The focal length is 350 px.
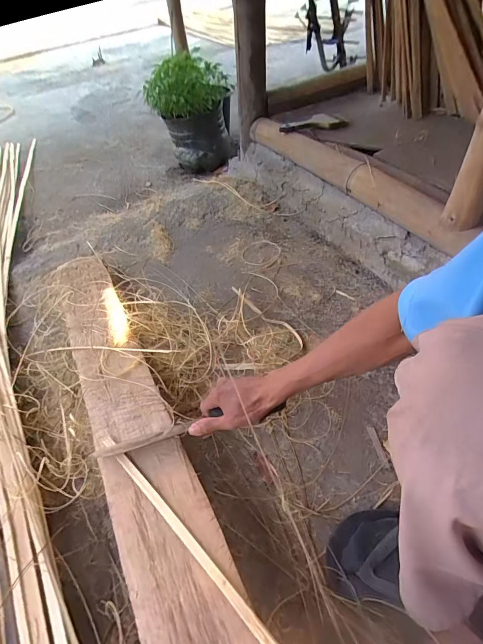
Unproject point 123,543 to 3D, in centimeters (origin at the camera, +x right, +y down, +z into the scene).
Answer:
(-15.5, 29.0, 45.4)

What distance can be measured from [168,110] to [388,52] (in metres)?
0.726

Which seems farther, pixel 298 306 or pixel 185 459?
pixel 298 306

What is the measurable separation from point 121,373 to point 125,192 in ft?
3.149

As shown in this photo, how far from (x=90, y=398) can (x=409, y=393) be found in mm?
572

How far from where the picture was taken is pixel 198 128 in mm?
1256

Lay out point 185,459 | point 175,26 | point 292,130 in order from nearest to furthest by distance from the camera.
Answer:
1. point 185,459
2. point 292,130
3. point 175,26

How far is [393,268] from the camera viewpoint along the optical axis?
837 mm

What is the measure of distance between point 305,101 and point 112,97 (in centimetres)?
169.6

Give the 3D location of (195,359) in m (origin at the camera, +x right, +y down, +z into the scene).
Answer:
(-0.095, 0.077, 0.720)

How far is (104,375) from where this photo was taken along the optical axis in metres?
0.644

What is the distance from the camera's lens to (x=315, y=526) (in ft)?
1.744

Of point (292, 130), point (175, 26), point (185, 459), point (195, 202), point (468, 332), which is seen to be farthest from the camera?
point (175, 26)

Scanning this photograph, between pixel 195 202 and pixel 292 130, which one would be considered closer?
pixel 292 130

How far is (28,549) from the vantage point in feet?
1.590

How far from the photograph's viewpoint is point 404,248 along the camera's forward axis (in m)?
0.803

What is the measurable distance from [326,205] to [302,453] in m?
0.687

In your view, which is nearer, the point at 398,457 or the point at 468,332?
the point at 468,332

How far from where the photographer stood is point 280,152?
3.546 ft

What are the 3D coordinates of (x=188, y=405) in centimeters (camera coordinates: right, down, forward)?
(-10.3, 16.4, 67.9)

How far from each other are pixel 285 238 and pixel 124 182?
0.780m

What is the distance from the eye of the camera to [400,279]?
0.818 m

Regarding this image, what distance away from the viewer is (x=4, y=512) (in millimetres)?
526
